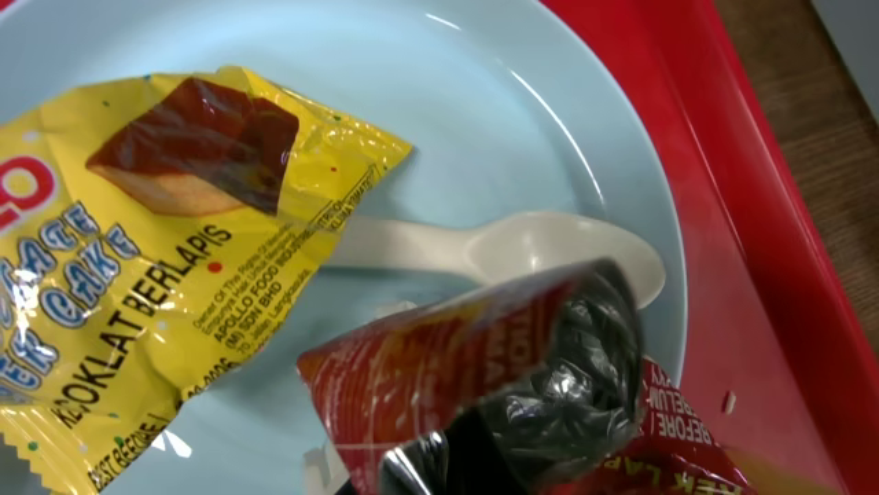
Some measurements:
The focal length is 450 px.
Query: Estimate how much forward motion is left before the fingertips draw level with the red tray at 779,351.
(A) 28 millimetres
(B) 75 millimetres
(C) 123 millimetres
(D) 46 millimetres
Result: D
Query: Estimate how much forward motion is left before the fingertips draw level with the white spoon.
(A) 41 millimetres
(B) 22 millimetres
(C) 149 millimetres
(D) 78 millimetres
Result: A
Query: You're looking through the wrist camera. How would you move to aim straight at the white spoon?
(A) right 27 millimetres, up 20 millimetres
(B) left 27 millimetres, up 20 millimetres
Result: A
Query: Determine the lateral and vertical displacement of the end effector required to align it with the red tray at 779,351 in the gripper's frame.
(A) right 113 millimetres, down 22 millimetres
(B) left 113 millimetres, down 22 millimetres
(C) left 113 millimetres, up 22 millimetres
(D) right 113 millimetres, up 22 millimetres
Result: A
